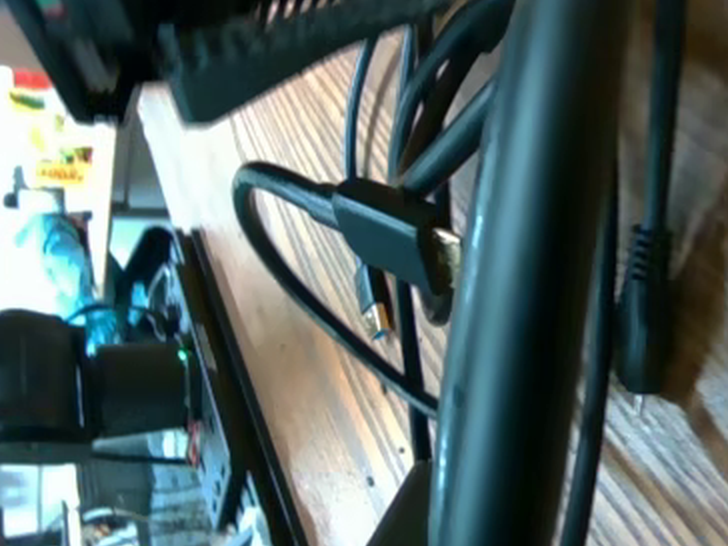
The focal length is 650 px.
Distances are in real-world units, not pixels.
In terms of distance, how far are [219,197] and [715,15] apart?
0.419 m

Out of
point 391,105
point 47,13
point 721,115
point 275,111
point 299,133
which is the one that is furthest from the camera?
point 275,111

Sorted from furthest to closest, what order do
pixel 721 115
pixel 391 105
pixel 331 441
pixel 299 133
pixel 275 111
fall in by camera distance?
pixel 275 111 → pixel 299 133 → pixel 331 441 → pixel 391 105 → pixel 721 115

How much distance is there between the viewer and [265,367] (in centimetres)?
41.9

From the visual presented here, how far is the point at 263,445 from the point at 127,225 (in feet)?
7.563

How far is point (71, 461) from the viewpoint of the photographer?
1.371 ft

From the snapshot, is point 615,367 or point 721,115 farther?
point 615,367

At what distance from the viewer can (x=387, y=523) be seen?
0.074 metres

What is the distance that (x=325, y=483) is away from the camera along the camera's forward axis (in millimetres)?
340

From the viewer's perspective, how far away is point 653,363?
0.145 m

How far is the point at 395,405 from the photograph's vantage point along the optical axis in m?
0.269

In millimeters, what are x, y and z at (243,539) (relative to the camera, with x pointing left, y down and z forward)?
(64, 145, 371)

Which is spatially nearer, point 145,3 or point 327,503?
point 145,3

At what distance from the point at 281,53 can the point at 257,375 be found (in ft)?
0.971

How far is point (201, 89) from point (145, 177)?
7.809 feet

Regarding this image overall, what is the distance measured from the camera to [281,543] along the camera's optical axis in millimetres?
364

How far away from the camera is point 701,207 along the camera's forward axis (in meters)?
0.137

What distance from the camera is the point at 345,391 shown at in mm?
314

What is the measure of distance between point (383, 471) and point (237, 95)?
173mm

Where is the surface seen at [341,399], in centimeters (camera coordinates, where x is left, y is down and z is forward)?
(0.9, 6.0, 31.7)

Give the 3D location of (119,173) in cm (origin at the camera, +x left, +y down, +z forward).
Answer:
(79.1, -33.2, 226.3)

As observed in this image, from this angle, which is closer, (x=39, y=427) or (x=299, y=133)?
(x=299, y=133)

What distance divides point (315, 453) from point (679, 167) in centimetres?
25.9
